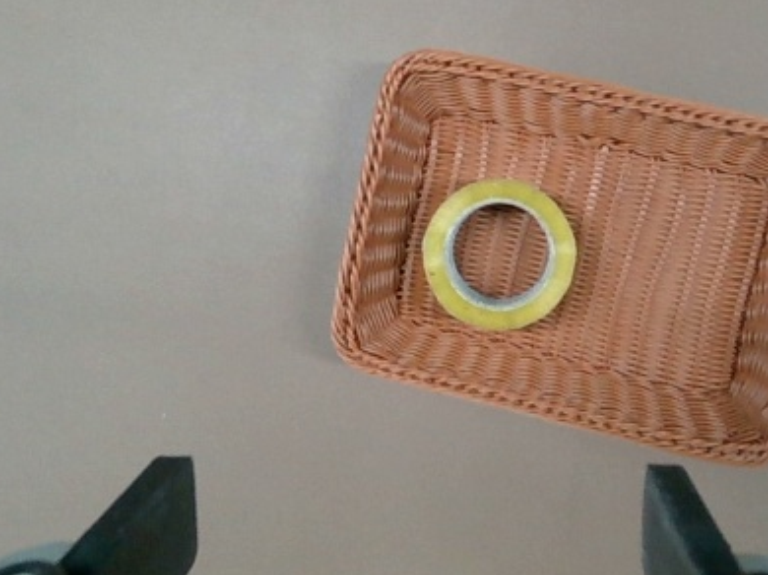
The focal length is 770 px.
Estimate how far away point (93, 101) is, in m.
0.653
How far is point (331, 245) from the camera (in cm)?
63.3
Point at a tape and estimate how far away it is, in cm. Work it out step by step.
Location: (487, 312)
Opposite edges: (424, 255), (576, 255)
Apparent size = 576 - 424 = 152 px
Physical size ≈ 11.6 cm
Distance = focal length · physical size / apparent size = 770 · 11.6 / 152 = 58.8 cm
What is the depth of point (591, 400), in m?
0.581
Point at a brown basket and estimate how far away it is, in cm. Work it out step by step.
Location: (705, 209)
Opposite edges: (554, 418), (627, 92)
Apparent size = √((627 - 554)² + (418 - 92)²) = 334 px
Physical size ≈ 24.7 cm
Distance = focal length · physical size / apparent size = 770 · 24.7 / 334 = 56.9 cm
